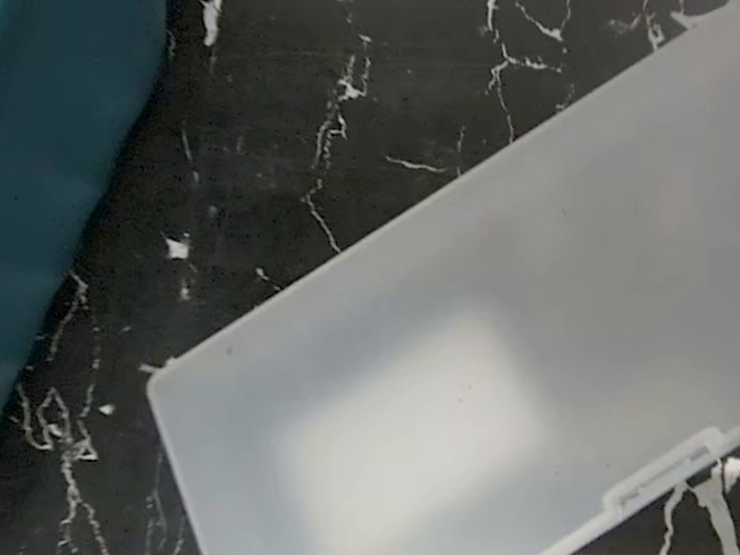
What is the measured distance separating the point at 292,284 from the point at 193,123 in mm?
51

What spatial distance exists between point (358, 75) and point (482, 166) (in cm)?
4.2

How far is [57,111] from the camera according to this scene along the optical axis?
183 mm

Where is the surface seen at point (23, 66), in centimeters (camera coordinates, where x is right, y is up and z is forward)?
(-6.6, 4.0, 16.9)

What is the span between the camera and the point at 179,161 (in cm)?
21.9

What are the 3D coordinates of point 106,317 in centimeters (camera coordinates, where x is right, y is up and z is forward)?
(-6.6, -0.9, 22.2)

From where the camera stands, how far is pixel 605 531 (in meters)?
0.169

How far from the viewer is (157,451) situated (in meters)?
0.214

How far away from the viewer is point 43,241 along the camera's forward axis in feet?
0.659

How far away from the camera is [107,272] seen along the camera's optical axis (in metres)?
0.223

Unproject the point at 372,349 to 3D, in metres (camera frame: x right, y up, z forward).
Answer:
(0.002, -0.016, 0.190)

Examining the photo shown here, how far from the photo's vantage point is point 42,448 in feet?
0.738

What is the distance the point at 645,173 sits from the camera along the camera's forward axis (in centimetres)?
17.2

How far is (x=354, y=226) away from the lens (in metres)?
0.201
